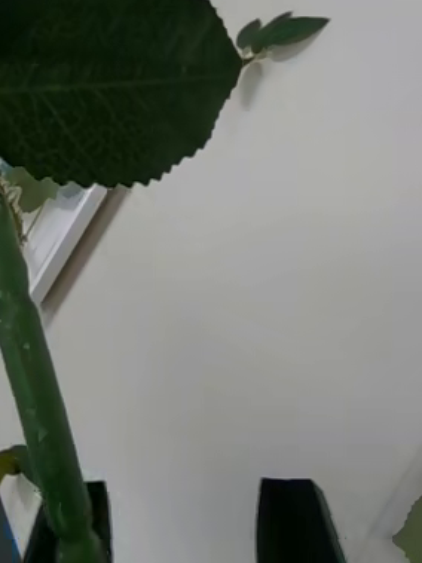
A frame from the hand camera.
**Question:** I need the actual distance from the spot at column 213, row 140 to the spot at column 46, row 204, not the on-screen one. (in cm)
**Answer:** approx 34.8 cm

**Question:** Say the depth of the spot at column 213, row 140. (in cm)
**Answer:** The depth is 65.1 cm.

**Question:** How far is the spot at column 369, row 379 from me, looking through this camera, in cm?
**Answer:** I'd say 43.1 cm.

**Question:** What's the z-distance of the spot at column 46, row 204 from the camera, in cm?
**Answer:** About 88.3 cm from the camera.

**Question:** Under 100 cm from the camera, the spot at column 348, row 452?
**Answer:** yes

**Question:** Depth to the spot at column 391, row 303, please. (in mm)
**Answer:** Around 436 mm.

